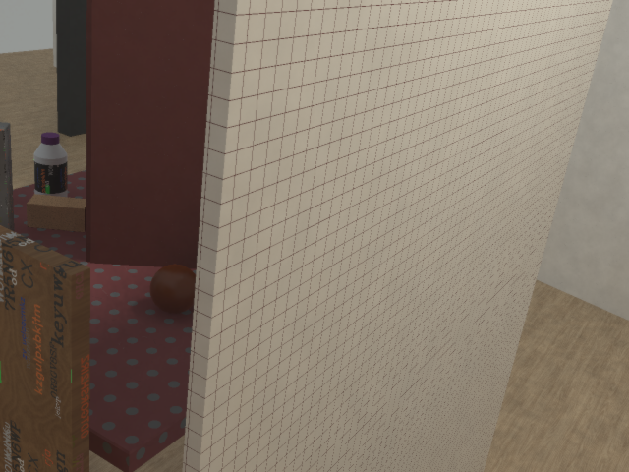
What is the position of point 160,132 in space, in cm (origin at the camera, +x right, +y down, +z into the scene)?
(-21.7, -14.6, 105.6)

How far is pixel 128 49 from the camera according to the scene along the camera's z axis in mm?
1005

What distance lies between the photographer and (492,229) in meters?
1.308

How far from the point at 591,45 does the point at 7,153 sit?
43.85 inches

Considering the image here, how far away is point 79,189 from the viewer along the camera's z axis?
1.384 m

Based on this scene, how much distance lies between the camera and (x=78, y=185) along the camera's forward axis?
4.596 feet

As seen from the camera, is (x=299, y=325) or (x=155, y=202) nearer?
(x=299, y=325)

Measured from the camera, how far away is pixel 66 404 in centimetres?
65.2

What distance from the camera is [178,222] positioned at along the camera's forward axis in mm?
1116

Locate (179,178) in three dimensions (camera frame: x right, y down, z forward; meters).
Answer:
(-0.196, -0.084, 1.088)

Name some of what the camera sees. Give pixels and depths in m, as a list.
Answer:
- ball [173, 288]: 0.985 m
- bottle [50, 166]: 1.290 m
- box [57, 212]: 1.203 m

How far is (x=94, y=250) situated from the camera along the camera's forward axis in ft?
3.669

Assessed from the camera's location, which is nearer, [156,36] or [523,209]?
[156,36]

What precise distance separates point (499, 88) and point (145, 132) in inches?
20.17

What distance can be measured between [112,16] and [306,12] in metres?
0.474

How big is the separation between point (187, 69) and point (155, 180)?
169 mm

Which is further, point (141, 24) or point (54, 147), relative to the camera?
point (54, 147)

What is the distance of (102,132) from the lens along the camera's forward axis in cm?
104.7
